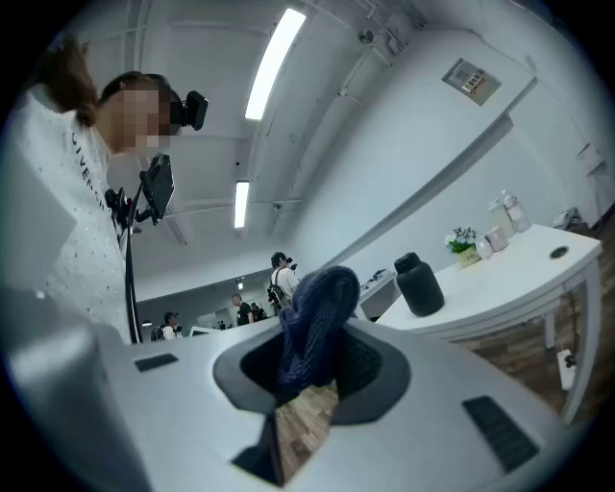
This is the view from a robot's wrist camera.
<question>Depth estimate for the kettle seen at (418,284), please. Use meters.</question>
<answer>Roughly 0.43 metres from the viewpoint.</answer>
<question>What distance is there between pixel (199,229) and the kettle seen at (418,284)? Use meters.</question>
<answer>The distance is about 4.40 metres.</answer>
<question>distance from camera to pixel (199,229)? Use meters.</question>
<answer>About 3.25 metres.</answer>
